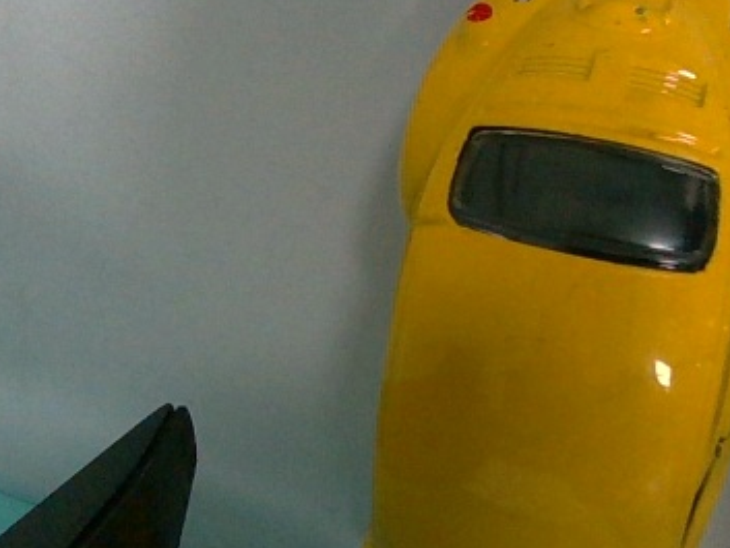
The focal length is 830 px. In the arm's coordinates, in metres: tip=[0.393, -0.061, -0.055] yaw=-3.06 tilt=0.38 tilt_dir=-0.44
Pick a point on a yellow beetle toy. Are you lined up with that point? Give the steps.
Yellow beetle toy: at (594, 348)
Going straight down, the gripper lands at: (510, 410)
Offset right in the image ≈ 0.012 m
Offset up in the image ≈ 0.018 m
Image right, in the arm's axes = (cos(yaw), sin(yaw)) = (cos(-3.06), sin(-3.06)) = (-0.997, -0.082)
Image up, in the arm's axes = (-sin(yaw), cos(yaw)) = (0.082, -0.997)
Move = offset right × image right + offset up × image up = 0.012 × (-0.997, -0.082) + 0.018 × (0.082, -0.997) = (-0.010, -0.019) m
New position = tip + move = (0.393, -0.061) + (-0.010, -0.019) = (0.383, -0.080) m
Length of the move = √((-0.010)² + (-0.019)²) = 0.021 m
Lined up (within 0.02 m)? 0.021 ≥ 0.02, so no
